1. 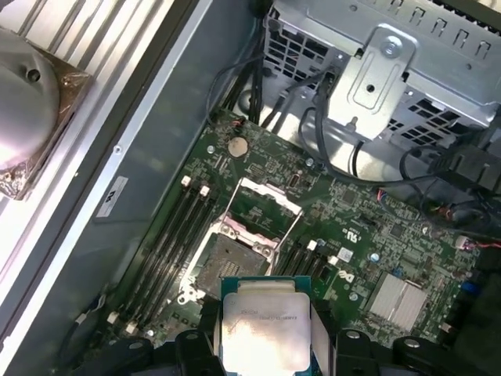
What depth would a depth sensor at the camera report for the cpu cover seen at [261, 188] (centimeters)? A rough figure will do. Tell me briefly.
About 31cm from the camera.
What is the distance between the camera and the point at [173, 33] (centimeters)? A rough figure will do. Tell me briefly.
It's about 17cm away.
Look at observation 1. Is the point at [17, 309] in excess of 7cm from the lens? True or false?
true
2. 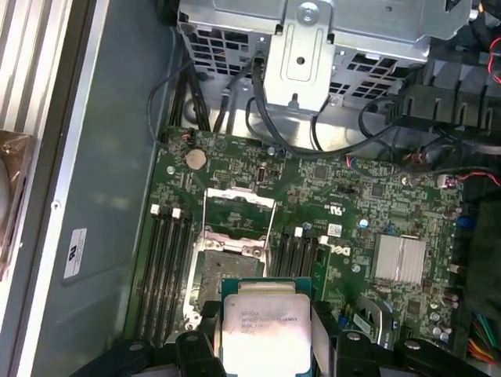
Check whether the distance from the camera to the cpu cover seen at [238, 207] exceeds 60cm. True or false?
false
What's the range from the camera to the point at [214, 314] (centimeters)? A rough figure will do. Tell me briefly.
14cm, roughly.
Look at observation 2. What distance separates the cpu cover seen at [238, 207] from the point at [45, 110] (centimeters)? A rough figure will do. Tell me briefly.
Best guess: 24cm.
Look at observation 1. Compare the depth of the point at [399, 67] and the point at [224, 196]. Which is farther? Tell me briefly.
It would be the point at [224, 196].
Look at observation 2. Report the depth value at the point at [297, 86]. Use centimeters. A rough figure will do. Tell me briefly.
The camera is 23cm from the point at [297, 86].
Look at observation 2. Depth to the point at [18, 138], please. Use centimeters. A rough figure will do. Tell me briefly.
That's 33cm.
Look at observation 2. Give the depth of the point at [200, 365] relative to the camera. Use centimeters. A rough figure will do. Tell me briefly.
Approximately 9cm.
